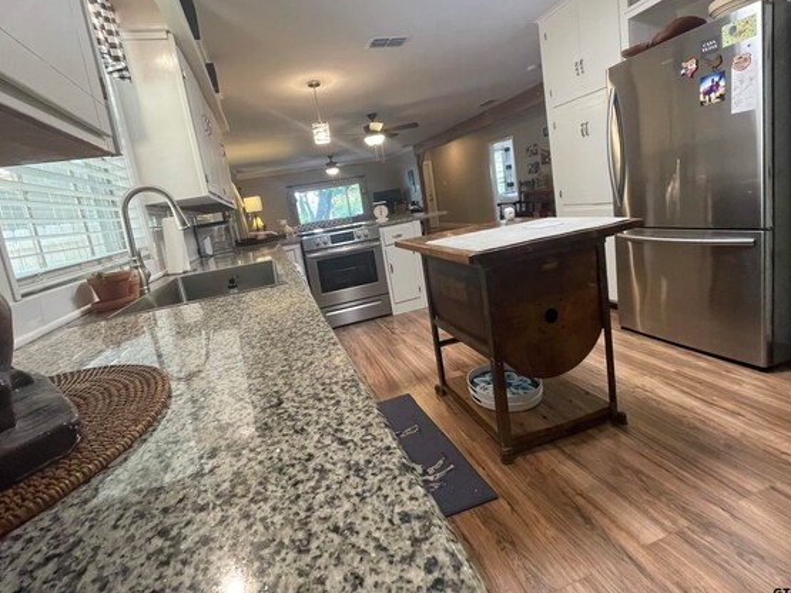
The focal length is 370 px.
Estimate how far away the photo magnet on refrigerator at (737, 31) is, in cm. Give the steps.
Edge pixels: (721, 36), (757, 24)
True size ≈ 17.1 cm
Apparent size = √((757 − 721)² + (36 − 24)²) = 38 px
Distance = focal length × true size ÷ apparent size = 370 × 17.1 ÷ 38 = 166.5 cm
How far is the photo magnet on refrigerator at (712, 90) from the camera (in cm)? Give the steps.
Edge pixels: (712, 72), (712, 104)
True size ≈ 15.3 cm
Apparent size = 104 − 72 = 32 px
Distance = focal length × true size ÷ apparent size = 370 × 15.3 ÷ 32 = 176.9 cm
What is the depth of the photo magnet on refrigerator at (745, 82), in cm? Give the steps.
Edge pixels: (744, 51), (744, 112)
True size ≈ 27.4 cm
Apparent size = 112 − 51 = 61 px
Distance = focal length × true size ÷ apparent size = 370 × 27.4 ÷ 61 = 166.2 cm
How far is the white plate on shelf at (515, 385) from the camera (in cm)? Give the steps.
Edge pixels: (466, 386), (543, 393)
True size ≈ 36.7 cm
Apparent size = √((543 − 466)² + (393 − 386)²) = 77 px
Distance = focal length × true size ÷ apparent size = 370 × 36.7 ÷ 77 = 176.4 cm
